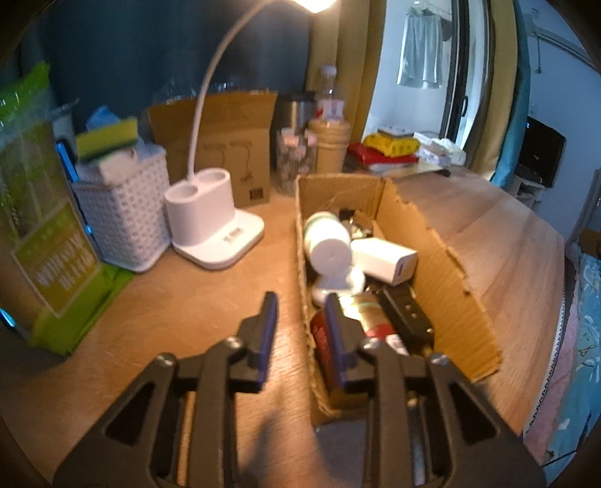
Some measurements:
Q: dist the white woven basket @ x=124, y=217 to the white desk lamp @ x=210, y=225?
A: 11 cm.
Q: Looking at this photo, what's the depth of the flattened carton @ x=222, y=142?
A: 27 cm.
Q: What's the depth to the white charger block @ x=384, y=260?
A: 20 cm.
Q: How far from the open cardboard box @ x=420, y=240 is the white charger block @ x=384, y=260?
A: 5 cm.
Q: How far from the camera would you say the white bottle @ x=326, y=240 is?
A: 18 cm.
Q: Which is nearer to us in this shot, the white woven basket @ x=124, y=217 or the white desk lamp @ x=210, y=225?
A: The white woven basket.
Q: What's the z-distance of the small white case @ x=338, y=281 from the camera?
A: 20 cm.
